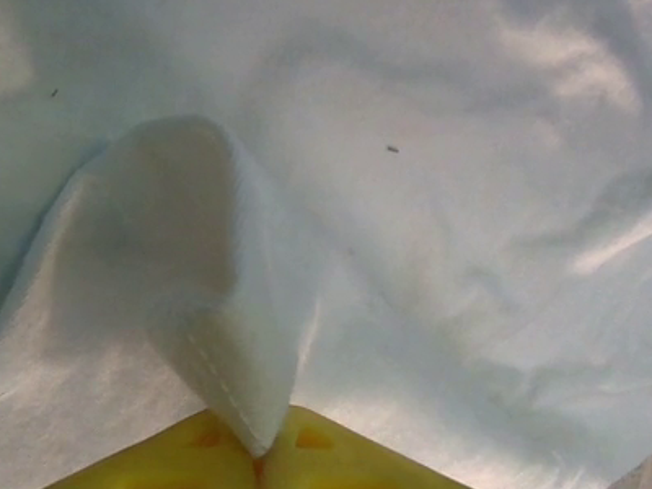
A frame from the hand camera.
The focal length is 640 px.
Query: What's the range from the camera to point [463, 250]?
Result: about 7.0 inches
Query: How far is point [392, 196] from me, looking through this camera?
Result: about 6.0 inches
Query: Has point [35, 180] got more than 9 inches of space between it and the camera? Yes or no?
Result: no
Query: Which of point [93, 66] and point [579, 194] is at the greater distance from the camera?
Result: point [579, 194]
Query: Now determine: point [535, 0] or point [616, 418], which is farther from the camera?
Result: point [616, 418]
